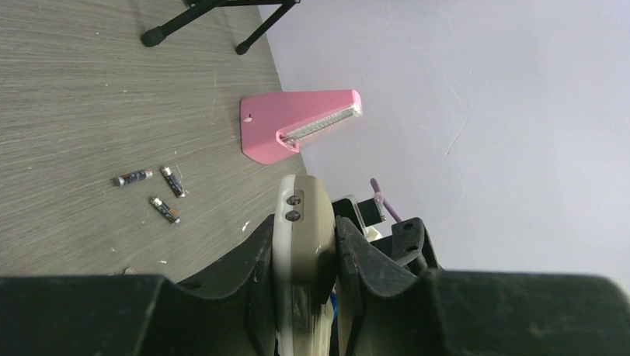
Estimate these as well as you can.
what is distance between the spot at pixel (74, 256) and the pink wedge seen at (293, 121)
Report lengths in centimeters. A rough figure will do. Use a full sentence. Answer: Going straight from the spot at pixel (74, 256) to the pink wedge seen at (293, 121) covers 35 cm.
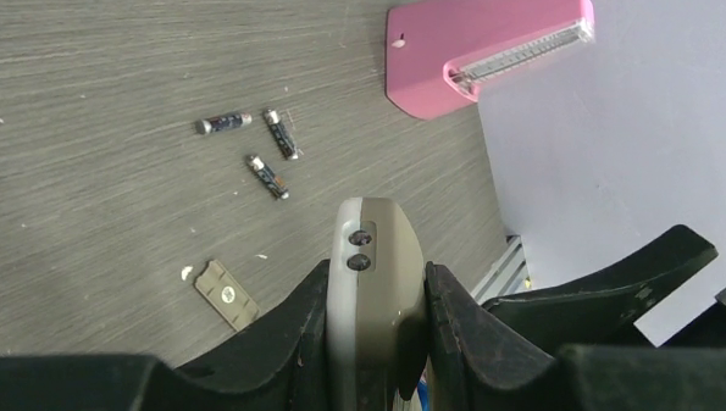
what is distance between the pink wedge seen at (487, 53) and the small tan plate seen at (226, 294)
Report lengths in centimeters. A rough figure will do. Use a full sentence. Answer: Going straight from the pink wedge seen at (487, 53) to the small tan plate seen at (226, 294) covers 33 cm.
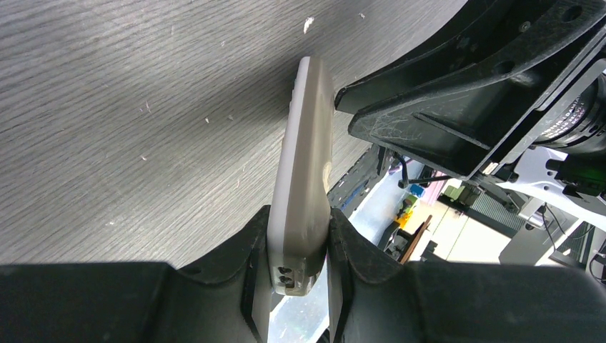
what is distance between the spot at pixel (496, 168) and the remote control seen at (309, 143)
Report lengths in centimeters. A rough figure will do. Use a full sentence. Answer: Going straight from the spot at pixel (496, 168) to the remote control seen at (309, 143) covers 13 cm.
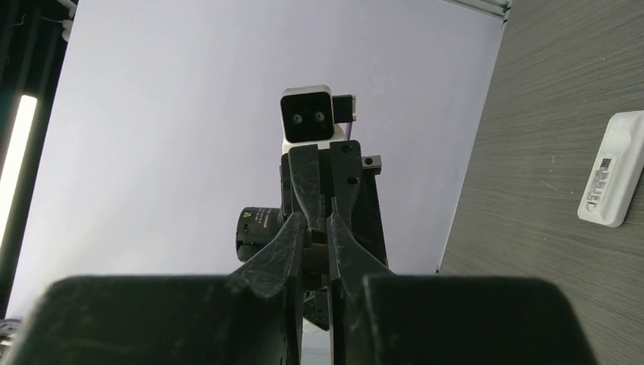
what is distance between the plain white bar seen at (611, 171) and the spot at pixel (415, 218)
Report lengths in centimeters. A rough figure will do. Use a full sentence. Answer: Going straight from the plain white bar seen at (611, 171) to the spot at pixel (415, 218) covers 47 cm.
